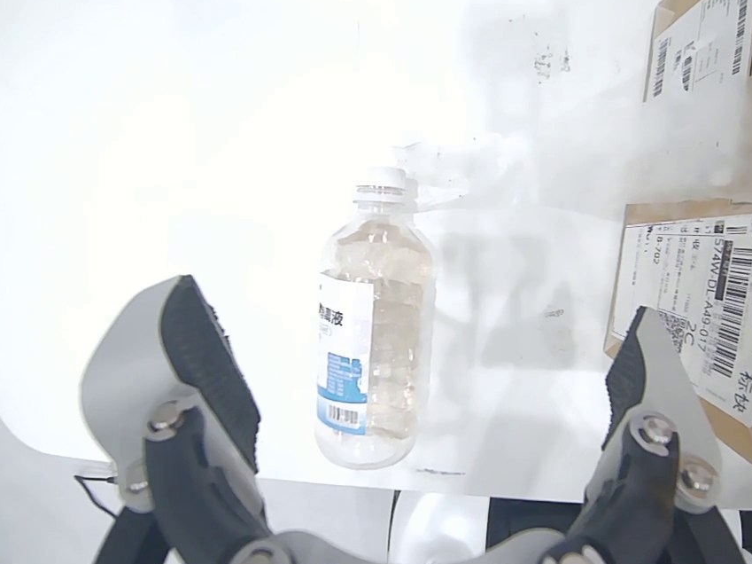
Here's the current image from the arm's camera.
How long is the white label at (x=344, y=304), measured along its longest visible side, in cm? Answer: 8.9
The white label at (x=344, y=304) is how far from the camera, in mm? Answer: 235
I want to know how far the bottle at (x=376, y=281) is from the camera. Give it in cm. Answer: 23.6
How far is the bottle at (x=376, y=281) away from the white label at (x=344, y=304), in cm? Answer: 2.2
